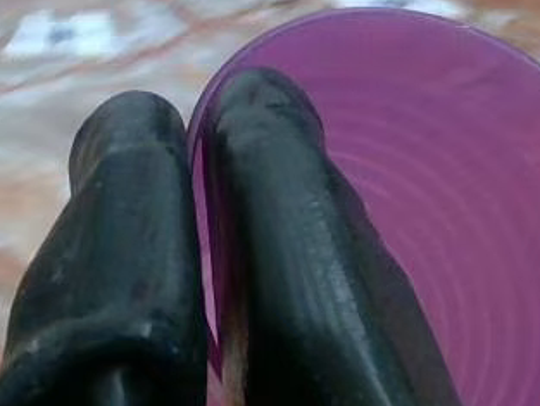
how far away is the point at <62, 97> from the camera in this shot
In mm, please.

498 millimetres

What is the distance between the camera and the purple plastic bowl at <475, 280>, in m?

0.130 metres

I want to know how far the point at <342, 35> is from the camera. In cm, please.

11.9 centimetres

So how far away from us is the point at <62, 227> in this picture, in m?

0.073 metres

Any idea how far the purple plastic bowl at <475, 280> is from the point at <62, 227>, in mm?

82 millimetres

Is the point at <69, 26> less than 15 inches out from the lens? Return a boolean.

false

